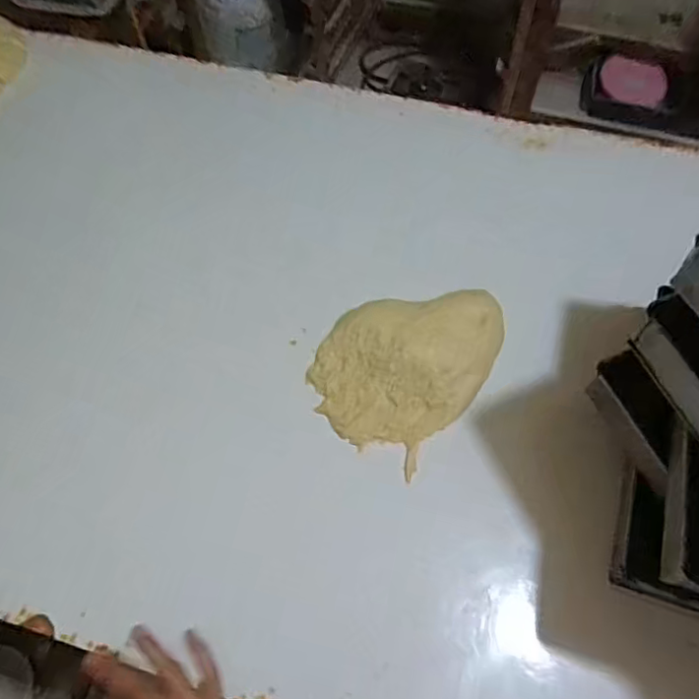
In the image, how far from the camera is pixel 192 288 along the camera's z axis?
1189 millimetres

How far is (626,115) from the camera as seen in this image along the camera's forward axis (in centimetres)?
210.7

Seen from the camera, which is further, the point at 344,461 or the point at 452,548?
the point at 344,461

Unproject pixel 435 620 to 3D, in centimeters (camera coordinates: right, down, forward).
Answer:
(9.8, 30.8, 66.2)

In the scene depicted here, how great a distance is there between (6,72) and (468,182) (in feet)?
3.009

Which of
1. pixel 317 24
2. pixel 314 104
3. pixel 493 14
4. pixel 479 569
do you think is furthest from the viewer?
pixel 493 14

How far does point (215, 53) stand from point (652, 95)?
5.016 feet

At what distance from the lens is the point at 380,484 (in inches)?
29.36

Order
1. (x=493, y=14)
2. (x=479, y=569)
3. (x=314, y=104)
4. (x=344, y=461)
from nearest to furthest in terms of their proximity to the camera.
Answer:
1. (x=479, y=569)
2. (x=344, y=461)
3. (x=314, y=104)
4. (x=493, y=14)

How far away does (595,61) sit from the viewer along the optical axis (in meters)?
2.054

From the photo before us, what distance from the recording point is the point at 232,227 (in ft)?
3.912

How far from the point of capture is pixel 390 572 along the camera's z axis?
701 millimetres

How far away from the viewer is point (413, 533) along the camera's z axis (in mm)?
714

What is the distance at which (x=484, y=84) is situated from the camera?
2171 mm

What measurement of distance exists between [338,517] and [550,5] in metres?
1.550

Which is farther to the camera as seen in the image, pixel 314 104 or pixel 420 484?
pixel 314 104

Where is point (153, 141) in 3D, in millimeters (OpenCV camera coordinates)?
(-376, -399, 1115)

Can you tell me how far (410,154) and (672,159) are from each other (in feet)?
1.495

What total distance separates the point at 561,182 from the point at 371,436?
0.635m

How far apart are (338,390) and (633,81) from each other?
6.171ft

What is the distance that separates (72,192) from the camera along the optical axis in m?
1.087

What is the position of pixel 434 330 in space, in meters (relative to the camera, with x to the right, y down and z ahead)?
(0.116, -0.026, 0.791)

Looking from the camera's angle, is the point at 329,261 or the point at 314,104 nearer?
the point at 314,104
